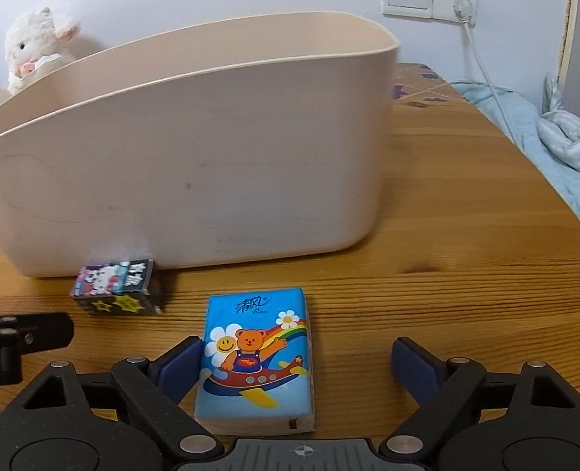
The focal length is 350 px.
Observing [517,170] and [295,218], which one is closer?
[295,218]

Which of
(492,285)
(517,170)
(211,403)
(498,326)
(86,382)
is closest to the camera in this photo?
(86,382)

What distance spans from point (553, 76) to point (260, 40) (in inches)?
24.68

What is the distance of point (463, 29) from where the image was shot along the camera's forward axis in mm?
484

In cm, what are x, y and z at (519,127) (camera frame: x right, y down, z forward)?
(34.8, -17.4, 43.5)

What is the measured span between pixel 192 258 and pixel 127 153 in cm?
7.3

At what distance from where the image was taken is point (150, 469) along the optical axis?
0.05 metres

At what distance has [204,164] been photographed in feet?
0.47

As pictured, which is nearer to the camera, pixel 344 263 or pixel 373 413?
pixel 373 413

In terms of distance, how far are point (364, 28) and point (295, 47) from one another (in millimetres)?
89

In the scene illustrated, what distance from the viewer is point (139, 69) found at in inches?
11.27

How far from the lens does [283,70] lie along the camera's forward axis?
0.389ft

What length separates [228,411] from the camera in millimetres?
108

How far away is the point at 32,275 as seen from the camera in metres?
0.20

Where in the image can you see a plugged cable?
(462, 6)

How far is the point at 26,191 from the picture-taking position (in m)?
0.14

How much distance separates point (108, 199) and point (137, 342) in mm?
77

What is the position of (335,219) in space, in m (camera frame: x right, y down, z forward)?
(0.023, -0.008, 0.177)
